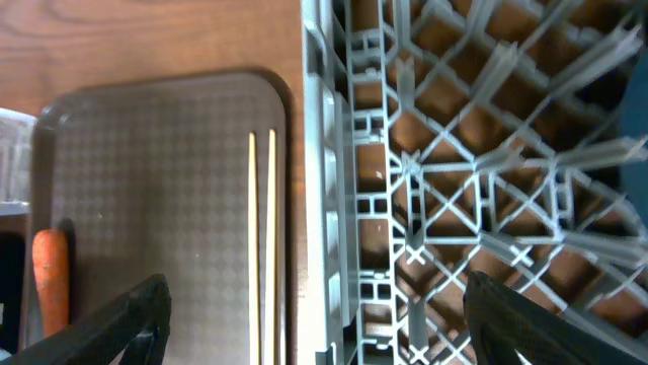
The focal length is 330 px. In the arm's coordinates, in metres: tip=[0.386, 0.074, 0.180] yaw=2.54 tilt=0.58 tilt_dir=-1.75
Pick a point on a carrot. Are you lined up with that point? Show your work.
Carrot: pixel (51, 259)
Going straight down, the gripper lands at: (378, 243)
Offset right in the image ≈ -0.331 m
Offset up in the image ≈ -0.025 m
Image right, in the arm's axes = (cos(yaw), sin(yaw)) = (cos(2.54), sin(2.54)) = (-0.824, 0.566)
Image up, in the arm's axes = (-sin(yaw), cos(yaw)) = (-0.566, -0.824)
Move = offset right × image right + offset up × image up = -0.331 × (-0.824, 0.566) + (-0.025) × (-0.566, -0.824) = (0.287, -0.167) m
Goal = tip + move = (0.386, 0.074) + (0.287, -0.167) = (0.673, -0.093) m
Distance to move = √(0.287² + (-0.167)²) = 0.332 m
Lined up (within 0.02 m)? 0.332 ≥ 0.02, so no
